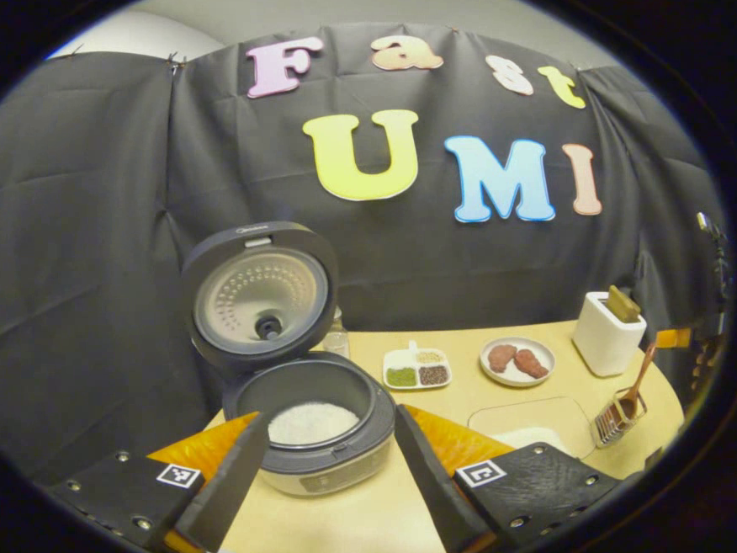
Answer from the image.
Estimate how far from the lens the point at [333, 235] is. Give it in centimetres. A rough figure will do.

About 80 centimeters.

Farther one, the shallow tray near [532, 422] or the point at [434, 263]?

The point at [434, 263].

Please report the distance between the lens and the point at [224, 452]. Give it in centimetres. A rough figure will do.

About 8 centimeters.

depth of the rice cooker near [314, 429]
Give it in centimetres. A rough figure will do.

About 38 centimeters.

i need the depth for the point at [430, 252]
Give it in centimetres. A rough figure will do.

About 80 centimeters.

